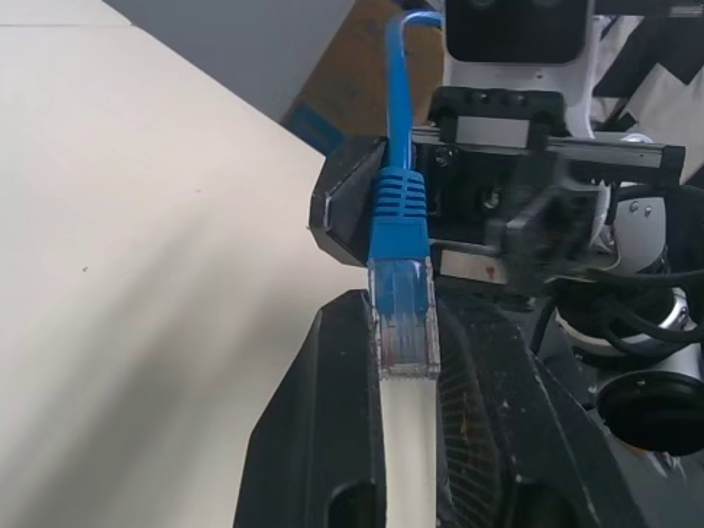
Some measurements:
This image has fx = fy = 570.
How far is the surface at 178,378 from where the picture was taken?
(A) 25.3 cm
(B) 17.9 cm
A
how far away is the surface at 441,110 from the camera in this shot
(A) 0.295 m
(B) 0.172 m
B
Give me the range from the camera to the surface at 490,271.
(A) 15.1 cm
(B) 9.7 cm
A
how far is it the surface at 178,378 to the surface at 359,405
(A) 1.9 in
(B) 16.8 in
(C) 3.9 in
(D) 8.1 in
D
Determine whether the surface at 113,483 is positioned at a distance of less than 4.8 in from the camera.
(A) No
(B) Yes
A
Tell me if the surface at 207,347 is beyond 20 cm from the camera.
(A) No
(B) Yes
B
